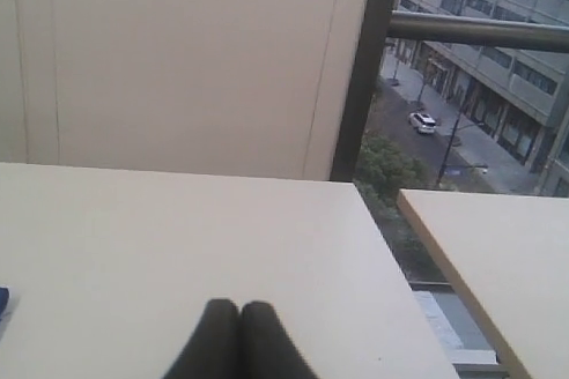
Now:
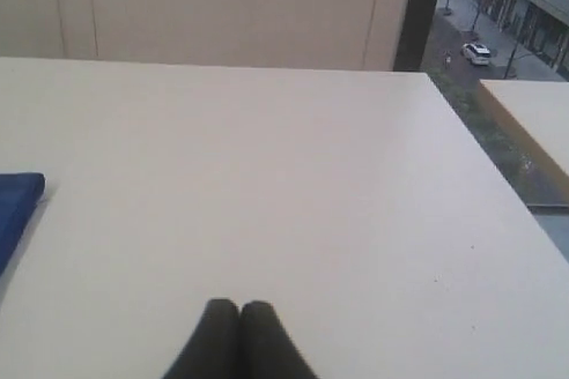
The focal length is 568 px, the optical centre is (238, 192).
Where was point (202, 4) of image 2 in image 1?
[161, 104]
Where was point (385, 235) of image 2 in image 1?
[310, 340]
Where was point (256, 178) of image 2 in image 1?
[201, 284]
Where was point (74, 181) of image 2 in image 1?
[36, 292]
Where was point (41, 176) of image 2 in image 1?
[5, 290]
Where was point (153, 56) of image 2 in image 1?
[115, 149]
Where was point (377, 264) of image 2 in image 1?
hidden
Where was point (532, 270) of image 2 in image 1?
[432, 373]
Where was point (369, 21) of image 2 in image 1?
[311, 119]
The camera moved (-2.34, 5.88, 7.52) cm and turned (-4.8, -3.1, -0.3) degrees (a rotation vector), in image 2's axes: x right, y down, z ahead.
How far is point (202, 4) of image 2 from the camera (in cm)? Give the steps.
In image 1: (161, 104)
Lens distortion: small
With the camera's turn undone = (161, 104) rotated by (4.8, 3.1, 0.3) degrees = (192, 55)
Shift in y = 55 - 4 = 51 px
Pixels from centre = 55 - 192 = -137 px
Depth = (focal length × move down - pixels from centre × move ahead) / shift = (568 × 5.88 - (-137) × 7.52) / 51 = (3339.84 - (-1030.24)) / 51 = 4370.08 / 51 = 85.7 cm
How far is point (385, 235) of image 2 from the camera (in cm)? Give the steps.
In image 1: (310, 340)
Lens distortion: small
With the camera's turn undone = (310, 340) rotated by (4.8, 3.1, 0.3) degrees = (339, 292)
Shift in y = 292 - 235 = 57 px
Pixels from centre = 292 - 192 = 100 px
Depth = (focal length × move down - pixels from centre × move ahead) / shift = (568 × 5.88 - 100 × 7.52) / 57 = (3339.84 - 752) / 57 = 2587.84 / 57 = 45.4 cm
